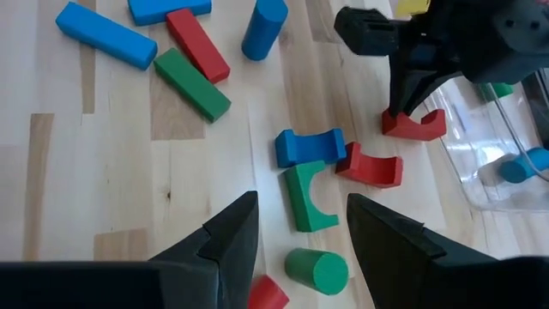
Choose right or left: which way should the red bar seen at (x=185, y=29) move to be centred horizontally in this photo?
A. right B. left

A. right

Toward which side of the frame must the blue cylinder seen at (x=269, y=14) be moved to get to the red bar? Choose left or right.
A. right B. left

B. left

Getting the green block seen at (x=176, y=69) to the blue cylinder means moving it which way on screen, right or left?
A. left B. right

B. right

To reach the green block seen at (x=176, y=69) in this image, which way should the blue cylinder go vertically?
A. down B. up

A. down

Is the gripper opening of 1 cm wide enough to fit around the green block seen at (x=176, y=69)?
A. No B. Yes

A. No

